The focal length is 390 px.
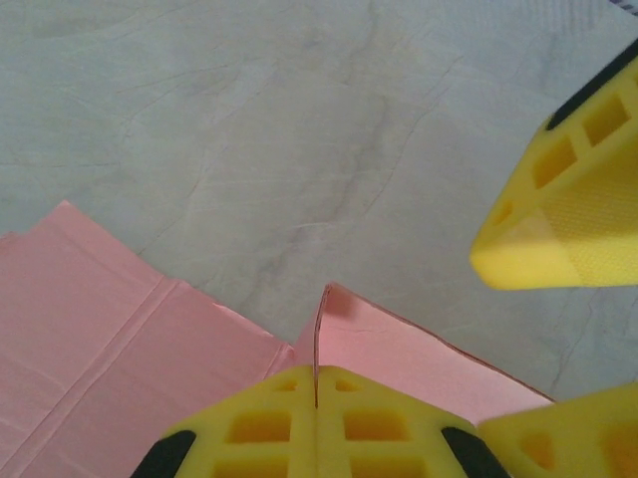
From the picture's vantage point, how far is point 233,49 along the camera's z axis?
0.662ft

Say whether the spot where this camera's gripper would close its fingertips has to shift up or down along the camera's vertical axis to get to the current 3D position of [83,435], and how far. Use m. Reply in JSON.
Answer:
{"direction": "down", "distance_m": 0.018}

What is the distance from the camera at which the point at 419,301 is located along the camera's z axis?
0.150m

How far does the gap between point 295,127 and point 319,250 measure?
65 millimetres

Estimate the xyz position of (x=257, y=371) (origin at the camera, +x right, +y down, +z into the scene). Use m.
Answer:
(-0.018, 0.042, 0.123)

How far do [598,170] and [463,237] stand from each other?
0.341 ft

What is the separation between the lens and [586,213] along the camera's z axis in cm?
7.4

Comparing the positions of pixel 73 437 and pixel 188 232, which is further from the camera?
pixel 188 232

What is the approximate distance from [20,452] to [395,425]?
9.7cm

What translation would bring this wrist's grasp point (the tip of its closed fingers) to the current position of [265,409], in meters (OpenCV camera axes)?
(-0.009, -0.004, -0.022)

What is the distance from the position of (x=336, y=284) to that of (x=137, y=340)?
6.8cm

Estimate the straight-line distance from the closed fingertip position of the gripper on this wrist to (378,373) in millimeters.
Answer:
47

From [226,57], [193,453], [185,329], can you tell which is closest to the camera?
[193,453]

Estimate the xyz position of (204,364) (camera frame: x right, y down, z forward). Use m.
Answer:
(-0.034, 0.039, 0.121)

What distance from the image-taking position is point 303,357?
12.5cm

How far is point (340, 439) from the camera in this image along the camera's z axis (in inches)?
2.40

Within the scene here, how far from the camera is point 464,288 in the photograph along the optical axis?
157 millimetres

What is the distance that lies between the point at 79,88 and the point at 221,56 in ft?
0.224

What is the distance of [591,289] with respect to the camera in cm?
17.2

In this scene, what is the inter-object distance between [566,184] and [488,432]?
0.156 ft

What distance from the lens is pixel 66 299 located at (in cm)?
12.1

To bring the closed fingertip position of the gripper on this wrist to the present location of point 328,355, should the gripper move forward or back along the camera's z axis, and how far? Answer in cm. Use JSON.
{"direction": "forward", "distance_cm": 3.9}

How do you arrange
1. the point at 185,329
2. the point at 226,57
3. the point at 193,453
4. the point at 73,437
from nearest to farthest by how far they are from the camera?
the point at 193,453 < the point at 73,437 < the point at 185,329 < the point at 226,57

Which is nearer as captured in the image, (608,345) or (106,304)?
(106,304)

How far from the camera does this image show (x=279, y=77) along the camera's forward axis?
19.8 cm

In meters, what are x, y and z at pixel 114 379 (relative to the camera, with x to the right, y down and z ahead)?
(-0.058, 0.041, 0.113)
